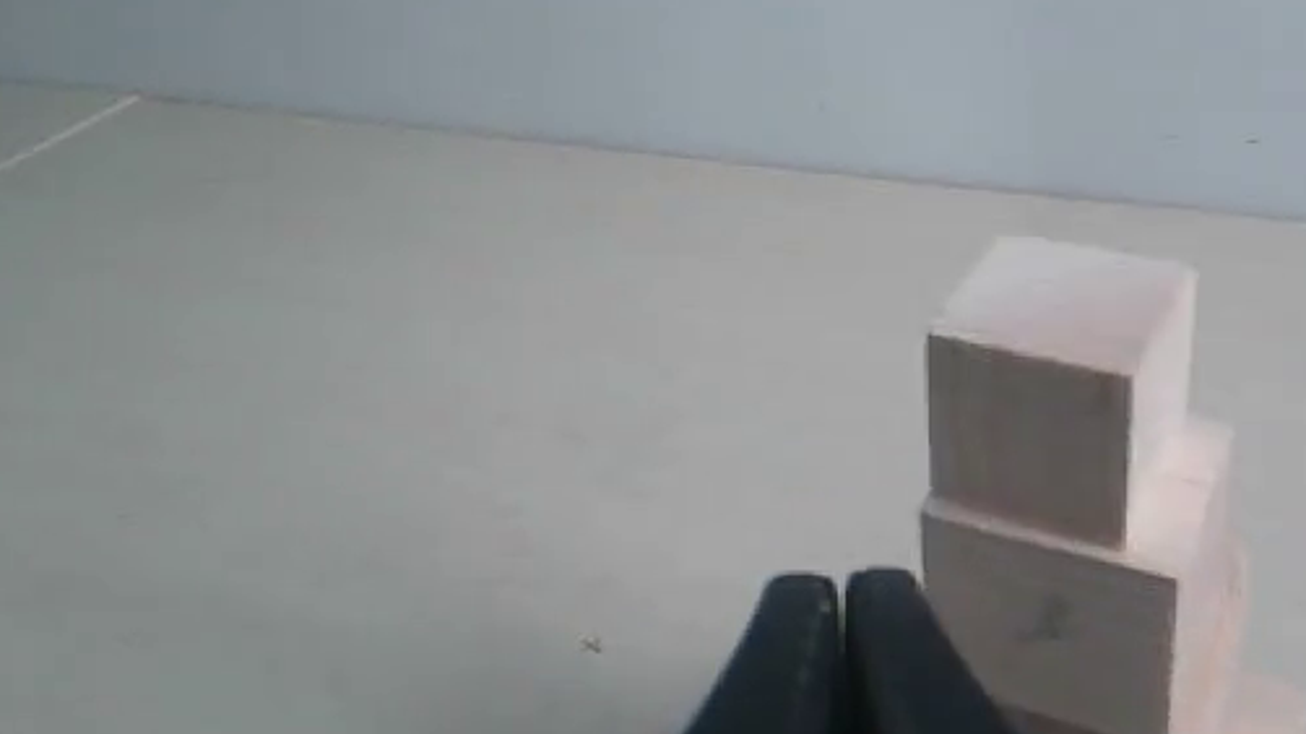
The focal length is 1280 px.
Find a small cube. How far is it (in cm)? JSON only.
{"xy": [1065, 342], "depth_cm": 21.7}
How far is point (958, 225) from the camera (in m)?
0.71
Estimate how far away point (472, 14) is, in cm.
81.6
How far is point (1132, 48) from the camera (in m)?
0.67
